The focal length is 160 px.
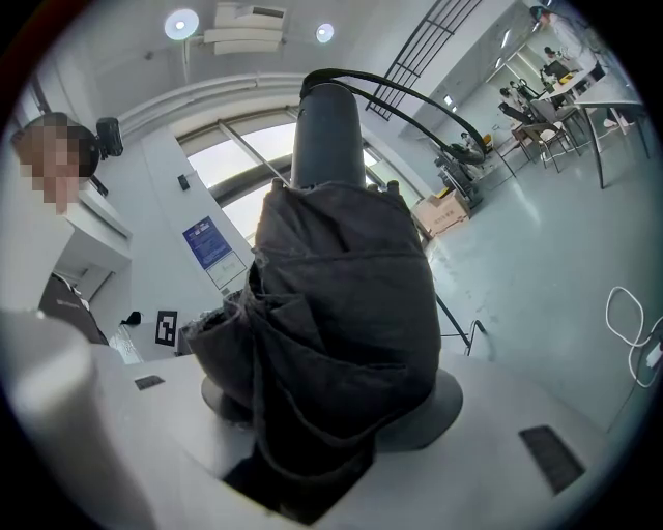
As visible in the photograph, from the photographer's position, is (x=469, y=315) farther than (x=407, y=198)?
No

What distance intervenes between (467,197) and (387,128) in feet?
9.04

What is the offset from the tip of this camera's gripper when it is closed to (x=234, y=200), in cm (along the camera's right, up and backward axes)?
(-129.2, 87.6, -170.3)

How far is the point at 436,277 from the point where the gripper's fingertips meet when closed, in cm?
212.5

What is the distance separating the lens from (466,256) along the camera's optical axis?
5.043 ft

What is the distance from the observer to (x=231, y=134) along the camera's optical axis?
202.1cm

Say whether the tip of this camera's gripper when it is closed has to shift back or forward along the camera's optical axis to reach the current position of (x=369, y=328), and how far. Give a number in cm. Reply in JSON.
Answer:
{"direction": "back", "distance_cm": 3.4}

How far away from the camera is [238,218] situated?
176.4 centimetres

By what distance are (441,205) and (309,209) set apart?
3.08 metres

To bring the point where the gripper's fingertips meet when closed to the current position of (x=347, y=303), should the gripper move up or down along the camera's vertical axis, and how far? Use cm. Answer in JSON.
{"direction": "up", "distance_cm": 3.3}

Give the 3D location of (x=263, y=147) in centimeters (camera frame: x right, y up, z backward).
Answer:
(-115.9, 194.1, -217.5)

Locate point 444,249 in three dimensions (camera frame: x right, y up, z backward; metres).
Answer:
(1.733, 0.183, -2.094)

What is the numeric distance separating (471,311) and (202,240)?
2392 mm

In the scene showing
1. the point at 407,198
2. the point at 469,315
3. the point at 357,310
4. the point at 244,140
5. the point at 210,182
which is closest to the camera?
the point at 357,310

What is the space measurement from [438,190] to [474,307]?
10.343 feet

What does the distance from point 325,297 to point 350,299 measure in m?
0.01

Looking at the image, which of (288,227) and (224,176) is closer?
(288,227)

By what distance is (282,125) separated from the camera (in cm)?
255.4

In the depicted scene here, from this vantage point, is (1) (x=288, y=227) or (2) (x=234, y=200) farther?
(2) (x=234, y=200)

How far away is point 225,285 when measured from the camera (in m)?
1.17

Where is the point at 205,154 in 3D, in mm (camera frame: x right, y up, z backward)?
(-2029, 1723, -1796)

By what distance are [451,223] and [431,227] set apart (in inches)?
15.60

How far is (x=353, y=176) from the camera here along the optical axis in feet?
0.33

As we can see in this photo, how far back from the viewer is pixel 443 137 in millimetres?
3062

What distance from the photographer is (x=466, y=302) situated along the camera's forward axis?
107.5 centimetres

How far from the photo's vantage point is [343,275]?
75mm

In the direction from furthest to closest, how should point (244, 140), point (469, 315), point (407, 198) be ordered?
point (407, 198), point (244, 140), point (469, 315)
